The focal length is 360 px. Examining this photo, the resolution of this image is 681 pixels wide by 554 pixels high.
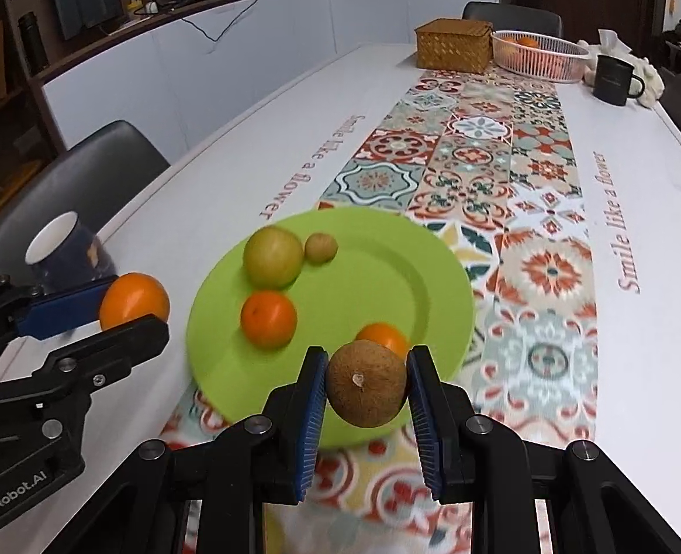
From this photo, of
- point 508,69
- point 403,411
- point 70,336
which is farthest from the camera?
point 508,69

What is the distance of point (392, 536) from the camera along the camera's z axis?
0.165m

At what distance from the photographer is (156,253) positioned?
1.202 ft

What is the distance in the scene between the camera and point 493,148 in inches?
16.53

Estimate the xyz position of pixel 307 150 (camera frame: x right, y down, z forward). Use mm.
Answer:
(-47, -173, 472)

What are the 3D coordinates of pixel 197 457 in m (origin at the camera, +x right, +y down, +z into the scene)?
(-0.035, 0.043, 0.074)

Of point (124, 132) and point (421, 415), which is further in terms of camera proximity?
point (124, 132)

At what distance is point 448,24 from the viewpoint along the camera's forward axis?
2.263 ft

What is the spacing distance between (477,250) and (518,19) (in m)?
1.102

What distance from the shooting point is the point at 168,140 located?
98.9 centimetres

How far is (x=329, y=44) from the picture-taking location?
160.8cm

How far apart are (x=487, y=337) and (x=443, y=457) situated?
0.627 ft

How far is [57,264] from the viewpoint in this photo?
0.878ft

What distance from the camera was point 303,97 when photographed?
0.636 m

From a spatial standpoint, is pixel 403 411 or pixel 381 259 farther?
pixel 381 259

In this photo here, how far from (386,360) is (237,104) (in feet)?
4.395

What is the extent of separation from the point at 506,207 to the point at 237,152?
0.383 m

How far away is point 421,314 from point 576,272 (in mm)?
150

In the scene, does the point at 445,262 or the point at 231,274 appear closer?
the point at 445,262

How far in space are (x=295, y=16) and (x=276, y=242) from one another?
1.536 m

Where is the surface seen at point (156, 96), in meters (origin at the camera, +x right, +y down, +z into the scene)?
(-0.567, -0.533, 0.890)

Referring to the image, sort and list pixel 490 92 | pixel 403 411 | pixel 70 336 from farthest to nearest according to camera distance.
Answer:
pixel 490 92
pixel 70 336
pixel 403 411

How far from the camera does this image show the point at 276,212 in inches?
15.06
